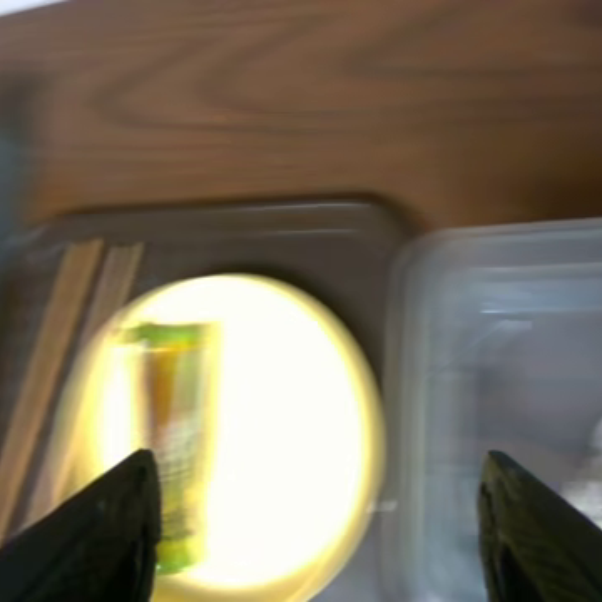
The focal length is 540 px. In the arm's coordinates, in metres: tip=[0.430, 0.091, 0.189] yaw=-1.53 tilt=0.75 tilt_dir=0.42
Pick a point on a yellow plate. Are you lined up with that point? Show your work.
Yellow plate: pixel (296, 437)
Where the gripper would land, going straight down: (441, 463)
Error right in the picture: about -0.078 m
Error up in the picture: about 0.013 m
Picture right, in the arm's axes = (cos(yaw), sin(yaw)) = (cos(-1.53), sin(-1.53)) = (0.041, -0.999)
Picture up, in the arm's axes = (-sin(yaw), cos(yaw)) = (0.999, 0.041)
Move = error right * picture right + error up * picture up = -0.078 * (0.041, -0.999) + 0.013 * (0.999, 0.041) = (0.010, 0.078) m
New position = tip + move = (0.430, 0.091) + (0.010, 0.078) = (0.440, 0.169) m
Distance to move = sqrt(0.010^2 + 0.078^2) = 0.079 m
Lined up (within 0.02 m)? 0.079 >= 0.02, so no
